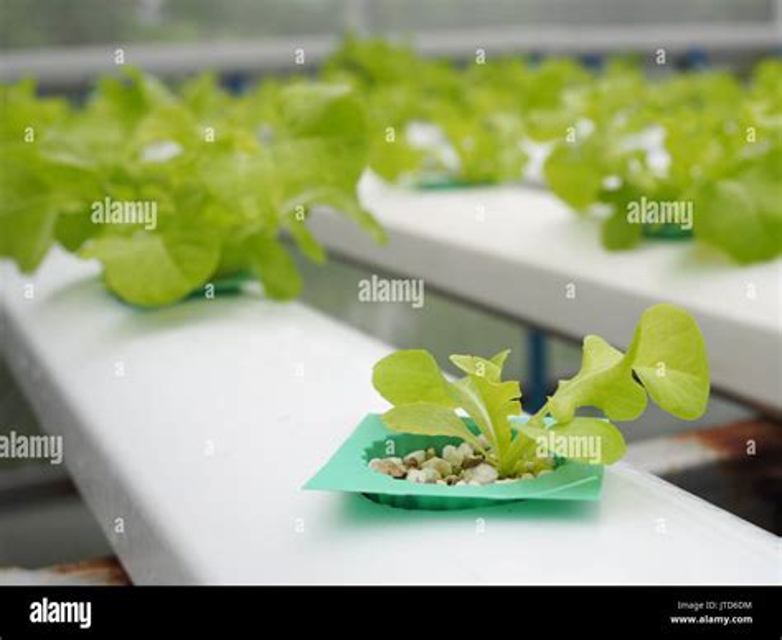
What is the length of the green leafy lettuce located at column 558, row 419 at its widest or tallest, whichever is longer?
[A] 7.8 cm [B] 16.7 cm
A
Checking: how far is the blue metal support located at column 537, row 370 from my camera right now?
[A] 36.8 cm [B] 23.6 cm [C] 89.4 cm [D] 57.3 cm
C
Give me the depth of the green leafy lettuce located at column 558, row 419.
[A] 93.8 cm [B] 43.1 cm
B
